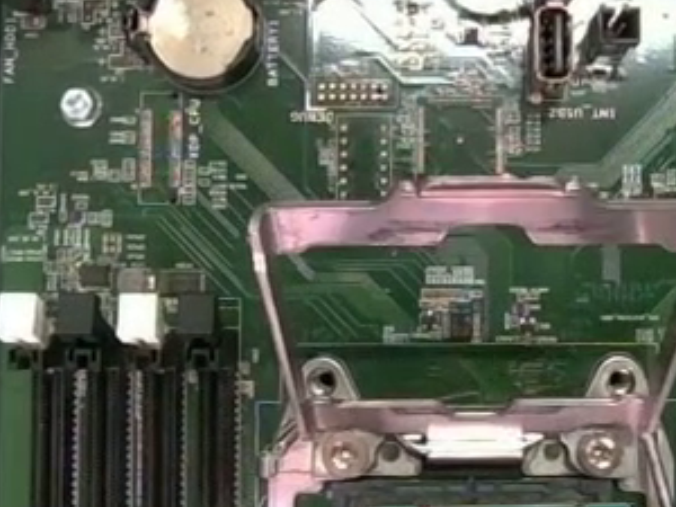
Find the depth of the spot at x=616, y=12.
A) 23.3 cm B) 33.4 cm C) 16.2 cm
C
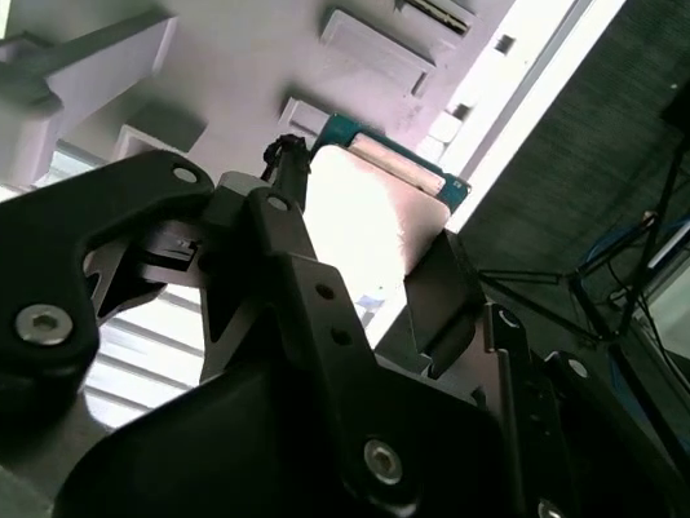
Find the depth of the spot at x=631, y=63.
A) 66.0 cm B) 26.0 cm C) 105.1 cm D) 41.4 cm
C
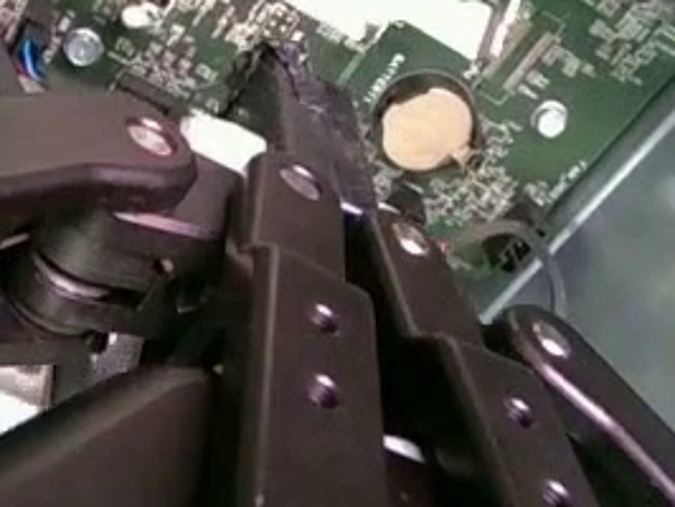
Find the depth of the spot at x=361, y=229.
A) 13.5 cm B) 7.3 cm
A
